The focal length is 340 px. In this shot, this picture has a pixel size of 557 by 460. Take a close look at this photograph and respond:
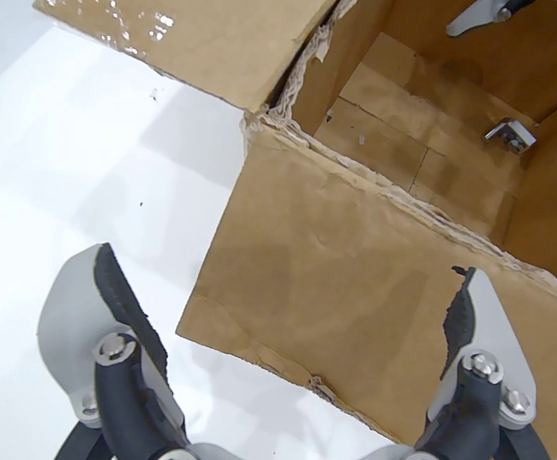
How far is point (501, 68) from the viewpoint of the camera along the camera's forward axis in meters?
0.348

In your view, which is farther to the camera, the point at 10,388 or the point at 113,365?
the point at 10,388

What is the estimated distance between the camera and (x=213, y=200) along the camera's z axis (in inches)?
12.13

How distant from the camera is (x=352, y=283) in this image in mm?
157

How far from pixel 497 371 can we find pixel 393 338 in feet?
0.282

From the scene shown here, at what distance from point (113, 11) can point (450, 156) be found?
321mm

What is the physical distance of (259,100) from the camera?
0.474 ft

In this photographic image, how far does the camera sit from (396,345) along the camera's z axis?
162 mm

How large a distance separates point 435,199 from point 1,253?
1.283 ft

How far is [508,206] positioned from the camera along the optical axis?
337 millimetres

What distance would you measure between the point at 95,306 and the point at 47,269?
237mm

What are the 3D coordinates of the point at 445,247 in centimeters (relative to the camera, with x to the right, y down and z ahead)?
(7.2, 0.7, 14.0)

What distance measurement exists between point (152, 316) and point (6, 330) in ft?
0.363

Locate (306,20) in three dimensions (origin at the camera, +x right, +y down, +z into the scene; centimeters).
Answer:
(1.3, -9.9, 16.2)

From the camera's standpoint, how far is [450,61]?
1.224 feet

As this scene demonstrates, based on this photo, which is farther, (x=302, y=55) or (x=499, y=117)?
(x=499, y=117)

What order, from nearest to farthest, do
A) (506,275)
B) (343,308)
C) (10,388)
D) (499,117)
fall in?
1. (506,275)
2. (343,308)
3. (10,388)
4. (499,117)

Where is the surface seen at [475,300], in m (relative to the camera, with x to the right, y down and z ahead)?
(0.062, 0.022, 0.100)

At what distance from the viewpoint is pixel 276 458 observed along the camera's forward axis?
0.241 metres

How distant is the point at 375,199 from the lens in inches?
5.62

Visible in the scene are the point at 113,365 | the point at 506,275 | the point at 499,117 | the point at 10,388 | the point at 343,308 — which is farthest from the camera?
the point at 499,117

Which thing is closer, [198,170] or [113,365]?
[113,365]

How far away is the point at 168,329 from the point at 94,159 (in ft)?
0.548
